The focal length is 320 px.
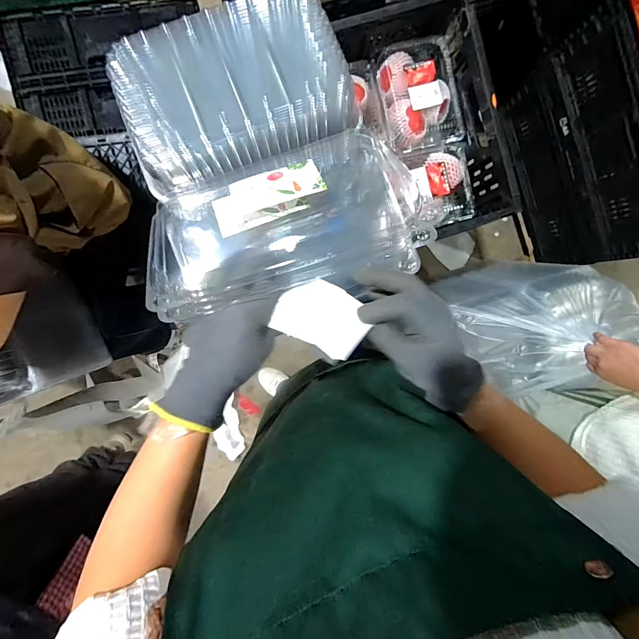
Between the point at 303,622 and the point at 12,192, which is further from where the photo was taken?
the point at 12,192

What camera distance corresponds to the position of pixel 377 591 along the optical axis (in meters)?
0.167

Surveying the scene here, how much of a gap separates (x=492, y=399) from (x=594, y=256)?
1.024 m

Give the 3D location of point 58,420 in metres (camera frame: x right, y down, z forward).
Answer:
(-0.965, 0.374, 1.194)

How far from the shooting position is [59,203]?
682 millimetres

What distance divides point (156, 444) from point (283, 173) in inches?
11.08

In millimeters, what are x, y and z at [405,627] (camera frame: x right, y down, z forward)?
(40, 141, 146)

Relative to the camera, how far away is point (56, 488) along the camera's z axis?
93.9 cm

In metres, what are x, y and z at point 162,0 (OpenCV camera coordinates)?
(-0.500, -1.020, 1.020)

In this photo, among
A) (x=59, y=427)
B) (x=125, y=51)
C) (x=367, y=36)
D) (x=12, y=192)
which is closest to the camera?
(x=125, y=51)

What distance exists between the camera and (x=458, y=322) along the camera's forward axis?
69.6cm

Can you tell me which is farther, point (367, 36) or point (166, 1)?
point (166, 1)

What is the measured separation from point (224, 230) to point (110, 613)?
311 mm

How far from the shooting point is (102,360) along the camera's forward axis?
28.66 inches

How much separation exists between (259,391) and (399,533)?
1.191 metres

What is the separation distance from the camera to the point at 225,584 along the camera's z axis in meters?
0.200

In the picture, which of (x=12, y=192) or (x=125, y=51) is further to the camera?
(x=12, y=192)

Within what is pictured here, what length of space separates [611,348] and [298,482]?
58.5cm

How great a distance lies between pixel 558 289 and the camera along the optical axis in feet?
2.244

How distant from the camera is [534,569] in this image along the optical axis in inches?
6.62

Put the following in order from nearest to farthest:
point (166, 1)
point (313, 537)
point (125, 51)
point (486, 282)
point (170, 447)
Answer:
point (313, 537) → point (170, 447) → point (125, 51) → point (486, 282) → point (166, 1)

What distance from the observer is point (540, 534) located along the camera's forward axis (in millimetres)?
183

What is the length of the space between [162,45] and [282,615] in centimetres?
51.1
